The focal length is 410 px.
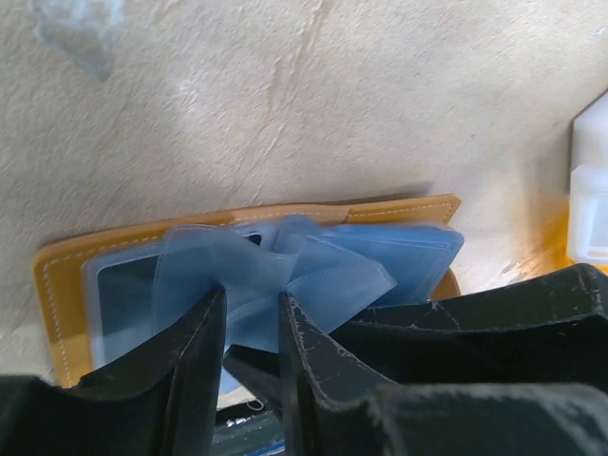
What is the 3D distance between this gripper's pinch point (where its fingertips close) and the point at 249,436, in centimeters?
16.8

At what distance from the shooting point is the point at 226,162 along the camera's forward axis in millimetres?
115

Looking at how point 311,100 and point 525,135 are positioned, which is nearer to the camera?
point 311,100

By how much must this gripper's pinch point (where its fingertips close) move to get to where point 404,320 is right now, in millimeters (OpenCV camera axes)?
(55, 7, 1)

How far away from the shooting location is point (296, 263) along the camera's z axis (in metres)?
0.137

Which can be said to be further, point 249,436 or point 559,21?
point 249,436

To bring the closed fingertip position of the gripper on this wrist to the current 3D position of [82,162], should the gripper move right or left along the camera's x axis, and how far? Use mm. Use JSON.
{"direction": "left", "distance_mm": 33}

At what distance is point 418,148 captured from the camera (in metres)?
0.159

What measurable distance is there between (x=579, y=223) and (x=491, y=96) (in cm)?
11.3

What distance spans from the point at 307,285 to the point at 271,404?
4.6 centimetres

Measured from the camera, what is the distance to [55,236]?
0.101 m

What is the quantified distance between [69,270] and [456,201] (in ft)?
0.525

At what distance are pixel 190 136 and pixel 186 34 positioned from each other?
0.082 ft

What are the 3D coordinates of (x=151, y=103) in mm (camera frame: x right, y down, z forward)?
(-35, -29, 92)

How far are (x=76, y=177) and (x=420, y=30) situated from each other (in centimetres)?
10.3

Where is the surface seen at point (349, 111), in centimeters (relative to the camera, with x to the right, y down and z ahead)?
(1.4, -3.6, 12.7)

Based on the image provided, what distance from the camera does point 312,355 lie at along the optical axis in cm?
8.6

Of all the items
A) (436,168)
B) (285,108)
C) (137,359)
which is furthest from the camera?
(436,168)

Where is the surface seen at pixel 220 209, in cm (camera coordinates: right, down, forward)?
(-2.6, -0.6, 12.6)

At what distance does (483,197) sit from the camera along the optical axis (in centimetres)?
21.7

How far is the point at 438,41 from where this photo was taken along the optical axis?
12.8cm

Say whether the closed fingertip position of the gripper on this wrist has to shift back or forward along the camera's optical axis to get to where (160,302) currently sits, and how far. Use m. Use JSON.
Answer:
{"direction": "back", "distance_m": 0.022}

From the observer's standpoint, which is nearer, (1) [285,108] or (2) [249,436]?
(1) [285,108]

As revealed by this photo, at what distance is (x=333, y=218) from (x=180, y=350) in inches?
3.05

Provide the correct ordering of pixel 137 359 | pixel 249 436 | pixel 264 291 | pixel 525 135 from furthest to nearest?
1. pixel 249 436
2. pixel 525 135
3. pixel 264 291
4. pixel 137 359

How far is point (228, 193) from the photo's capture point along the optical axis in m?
0.123

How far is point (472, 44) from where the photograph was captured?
0.137m
